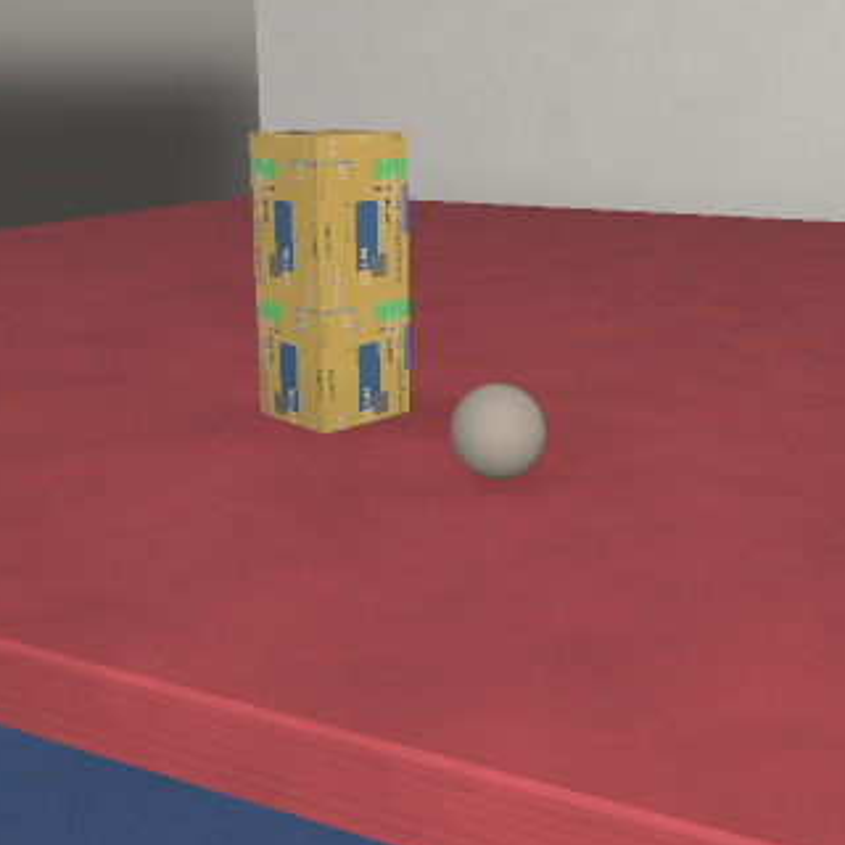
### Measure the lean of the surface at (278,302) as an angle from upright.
0 deg

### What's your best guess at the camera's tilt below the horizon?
16 deg

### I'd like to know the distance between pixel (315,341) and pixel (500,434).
0.118 m

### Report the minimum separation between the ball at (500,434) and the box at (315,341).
0.078 m

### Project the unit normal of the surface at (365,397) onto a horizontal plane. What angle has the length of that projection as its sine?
90 deg

